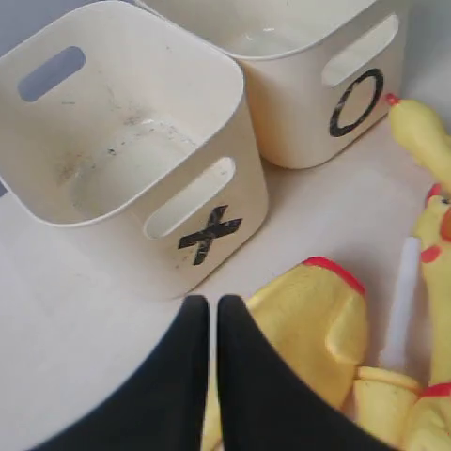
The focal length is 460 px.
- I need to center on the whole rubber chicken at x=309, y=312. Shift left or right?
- Going by the photo, right.
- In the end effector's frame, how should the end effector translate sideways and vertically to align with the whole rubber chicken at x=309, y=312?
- Move the gripper 6.4 centimeters to the right and 10.1 centimeters down.
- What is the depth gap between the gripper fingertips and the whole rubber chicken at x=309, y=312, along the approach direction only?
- The whole rubber chicken at x=309, y=312 is 15.8 centimeters ahead.
